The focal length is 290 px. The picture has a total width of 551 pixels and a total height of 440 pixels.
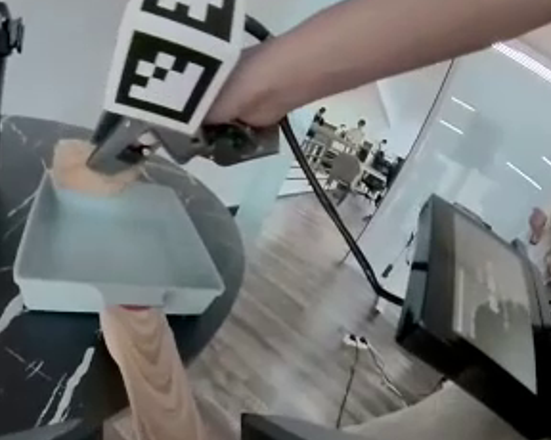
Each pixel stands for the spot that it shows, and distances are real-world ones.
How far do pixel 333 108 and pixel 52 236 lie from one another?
4.930 metres

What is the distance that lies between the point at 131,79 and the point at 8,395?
0.199 metres

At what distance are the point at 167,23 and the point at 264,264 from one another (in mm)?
1854

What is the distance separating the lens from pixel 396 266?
228.1cm

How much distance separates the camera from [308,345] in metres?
1.387

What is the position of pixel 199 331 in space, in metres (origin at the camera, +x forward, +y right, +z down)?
(0.221, -0.059, 0.092)

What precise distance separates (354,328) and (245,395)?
98.0 cm

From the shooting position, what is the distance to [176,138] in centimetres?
19.6

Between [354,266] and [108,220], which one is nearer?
[108,220]

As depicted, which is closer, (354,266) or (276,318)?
(276,318)

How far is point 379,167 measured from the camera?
4.830 metres

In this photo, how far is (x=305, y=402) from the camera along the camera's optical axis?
1.043 metres

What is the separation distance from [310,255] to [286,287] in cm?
70.3

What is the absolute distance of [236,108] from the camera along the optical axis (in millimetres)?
209

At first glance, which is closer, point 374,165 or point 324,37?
point 324,37

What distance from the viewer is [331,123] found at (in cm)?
476.0

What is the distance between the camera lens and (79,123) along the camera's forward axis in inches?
36.25

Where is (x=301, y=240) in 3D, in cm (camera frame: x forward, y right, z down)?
(267.6, 23.3, 17.6)

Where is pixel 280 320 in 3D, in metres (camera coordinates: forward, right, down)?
(1.465, 0.041, 0.513)

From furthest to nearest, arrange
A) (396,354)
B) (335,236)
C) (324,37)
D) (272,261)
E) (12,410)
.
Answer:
(335,236)
(272,261)
(396,354)
(324,37)
(12,410)

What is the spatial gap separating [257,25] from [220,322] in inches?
9.24

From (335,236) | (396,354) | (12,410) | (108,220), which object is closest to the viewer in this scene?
(12,410)

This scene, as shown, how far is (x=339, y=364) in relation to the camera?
1.360 m
